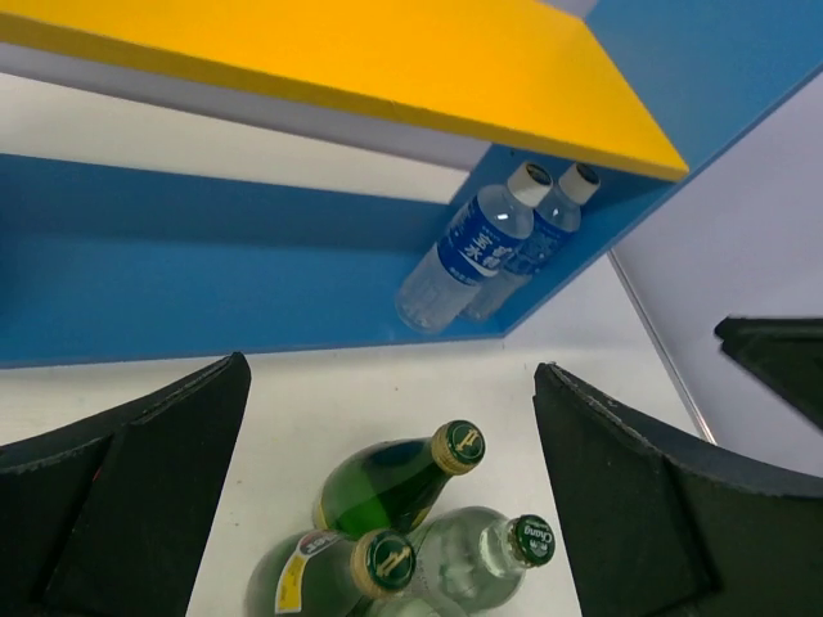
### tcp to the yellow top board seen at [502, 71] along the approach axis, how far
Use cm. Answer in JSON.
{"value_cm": 25.1}

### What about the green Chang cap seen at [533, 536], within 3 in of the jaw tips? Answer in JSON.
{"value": false}

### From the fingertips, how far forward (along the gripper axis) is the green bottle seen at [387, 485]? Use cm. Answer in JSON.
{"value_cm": 3.3}

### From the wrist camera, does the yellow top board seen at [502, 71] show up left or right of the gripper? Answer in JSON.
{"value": "right"}

